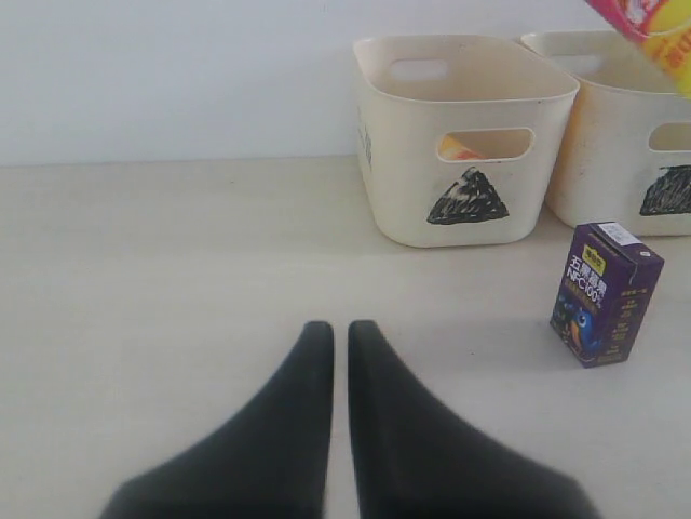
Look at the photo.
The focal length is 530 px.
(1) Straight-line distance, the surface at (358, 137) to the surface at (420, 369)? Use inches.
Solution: roughly 11.3 inches
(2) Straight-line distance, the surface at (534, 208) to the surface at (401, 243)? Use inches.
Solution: roughly 5.0 inches
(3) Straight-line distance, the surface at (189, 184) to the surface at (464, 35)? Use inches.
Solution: roughly 14.4 inches
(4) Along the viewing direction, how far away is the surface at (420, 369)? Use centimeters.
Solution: roughly 37.3 centimeters
